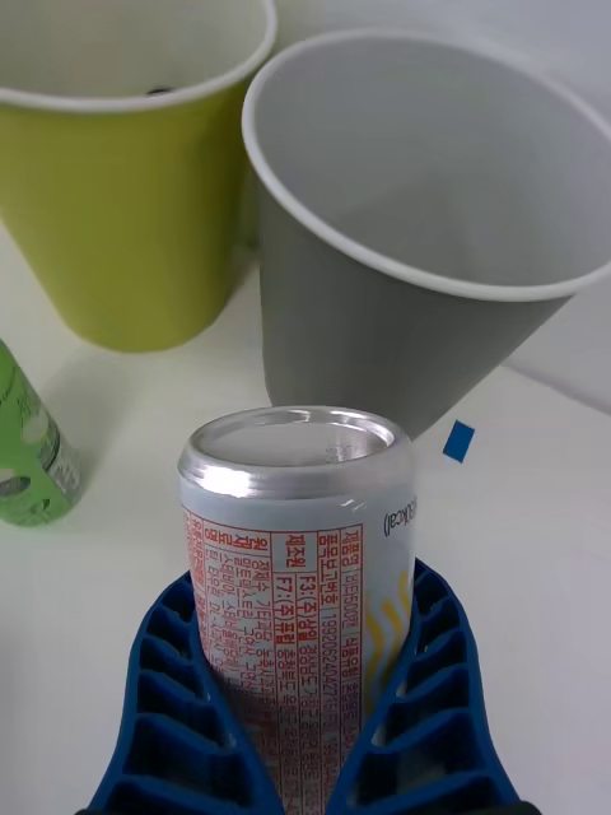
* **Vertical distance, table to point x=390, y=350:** 16.4 centimetres
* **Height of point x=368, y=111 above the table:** 19.2 centimetres
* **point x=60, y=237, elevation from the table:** 13.8 centimetres
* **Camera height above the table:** 36.9 centimetres
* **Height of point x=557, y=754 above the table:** 0.0 centimetres
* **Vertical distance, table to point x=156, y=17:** 18.6 centimetres
